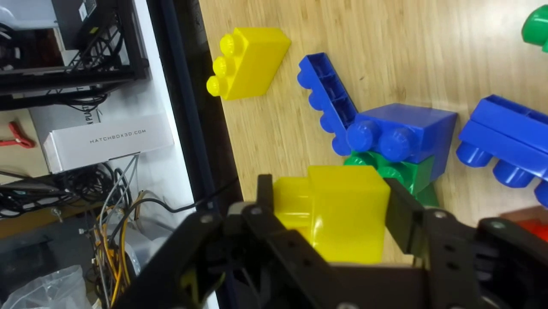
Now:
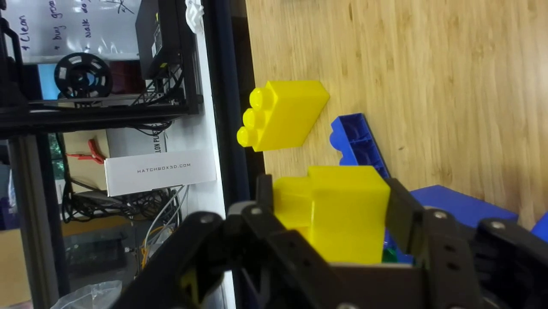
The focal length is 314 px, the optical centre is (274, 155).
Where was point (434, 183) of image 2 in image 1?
[391, 101]
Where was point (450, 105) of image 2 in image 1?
[402, 33]
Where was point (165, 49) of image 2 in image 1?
[99, 9]
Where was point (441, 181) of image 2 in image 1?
[397, 99]
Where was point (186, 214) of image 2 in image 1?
[137, 190]
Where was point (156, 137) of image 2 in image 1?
[88, 114]
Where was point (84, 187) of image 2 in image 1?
[11, 177]
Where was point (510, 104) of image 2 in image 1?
[448, 26]
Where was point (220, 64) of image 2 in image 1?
[163, 24]
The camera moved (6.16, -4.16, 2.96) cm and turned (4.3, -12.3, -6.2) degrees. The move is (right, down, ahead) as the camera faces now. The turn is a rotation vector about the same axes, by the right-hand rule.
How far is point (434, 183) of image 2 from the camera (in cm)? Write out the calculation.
Same point in image 1: (391, 101)
Lens distortion: small
Without the rotation = (391, 101) rotated by (-4.3, 12.3, 6.2) degrees = (479, 138)
Shift in x = 479 - 434 = 45 px
Pixels from centre = 479 - 274 = 205 px
Depth = (focal length * move right - pixels from centre * move ahead) / shift = (314 * 6.16 - 205 * 2.96) / 45 = (1934.24 - 606.8) / 45 = 1327.44 / 45 = 29.5 cm
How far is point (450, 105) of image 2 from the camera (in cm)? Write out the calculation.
Same point in image 1: (402, 33)
Lens distortion: small
Without the rotation = (402, 33) rotated by (-4.3, 12.3, 6.2) degrees = (498, 66)
Shift in x = 498 - 450 = 48 px
Pixels from centre = 498 - 274 = 224 px
Depth = (focal length * move right - pixels from centre * move ahead) / shift = (314 * 6.16 - 224 * 2.96) / 48 = (1934.24 - 663.04) / 48 = 1271.2 / 48 = 26.5 cm
